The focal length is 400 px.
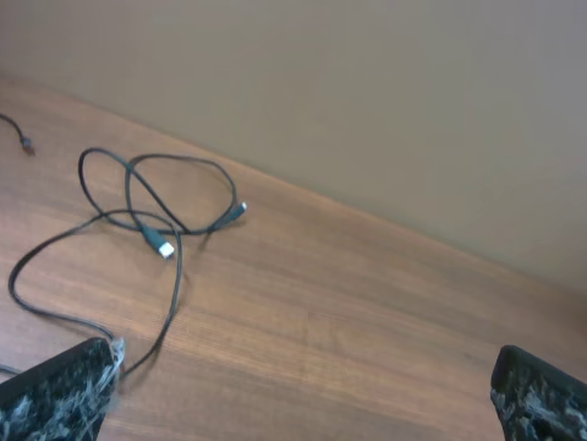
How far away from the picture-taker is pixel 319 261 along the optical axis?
0.532 m

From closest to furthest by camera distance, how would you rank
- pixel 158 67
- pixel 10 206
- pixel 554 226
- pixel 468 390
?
pixel 10 206, pixel 468 390, pixel 158 67, pixel 554 226

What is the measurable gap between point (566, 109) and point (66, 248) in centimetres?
69.3

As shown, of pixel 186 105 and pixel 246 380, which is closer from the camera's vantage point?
pixel 246 380

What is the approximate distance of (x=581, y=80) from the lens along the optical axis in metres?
0.560

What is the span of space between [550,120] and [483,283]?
0.279 metres

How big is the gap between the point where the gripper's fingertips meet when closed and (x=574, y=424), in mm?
54

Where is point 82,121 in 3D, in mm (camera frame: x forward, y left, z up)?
(582, 305, 142)

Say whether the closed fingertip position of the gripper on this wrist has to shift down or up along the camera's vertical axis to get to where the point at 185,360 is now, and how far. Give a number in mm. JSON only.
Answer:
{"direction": "down", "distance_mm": 86}

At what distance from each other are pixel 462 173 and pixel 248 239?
38.3 cm

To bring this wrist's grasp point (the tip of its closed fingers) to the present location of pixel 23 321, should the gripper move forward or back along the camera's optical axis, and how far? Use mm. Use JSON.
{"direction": "forward", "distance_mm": 223}

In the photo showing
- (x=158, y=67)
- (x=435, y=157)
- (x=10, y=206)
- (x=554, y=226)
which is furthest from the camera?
(x=554, y=226)

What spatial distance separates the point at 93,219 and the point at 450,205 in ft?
1.819

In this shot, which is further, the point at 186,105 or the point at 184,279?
the point at 186,105

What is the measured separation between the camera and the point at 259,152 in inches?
26.21

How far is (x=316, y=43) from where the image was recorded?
56.7 cm

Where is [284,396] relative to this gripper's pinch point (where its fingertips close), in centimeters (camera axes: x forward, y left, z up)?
(25.6, 1.1, -12.2)

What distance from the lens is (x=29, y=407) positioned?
2.71 inches

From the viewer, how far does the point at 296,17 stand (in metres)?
0.551

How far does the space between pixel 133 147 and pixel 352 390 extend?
0.442 metres

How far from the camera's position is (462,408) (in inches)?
16.40

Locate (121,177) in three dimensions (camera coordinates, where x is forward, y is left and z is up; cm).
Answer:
(51.5, 22.0, 5.6)

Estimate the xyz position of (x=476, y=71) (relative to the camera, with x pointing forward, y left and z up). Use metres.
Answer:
(0.567, -0.267, 0.217)

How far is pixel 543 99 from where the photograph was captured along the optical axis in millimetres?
579

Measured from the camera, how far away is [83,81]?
0.625 metres

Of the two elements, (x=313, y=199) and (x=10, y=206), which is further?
(x=313, y=199)

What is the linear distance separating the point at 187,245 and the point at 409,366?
0.285 metres
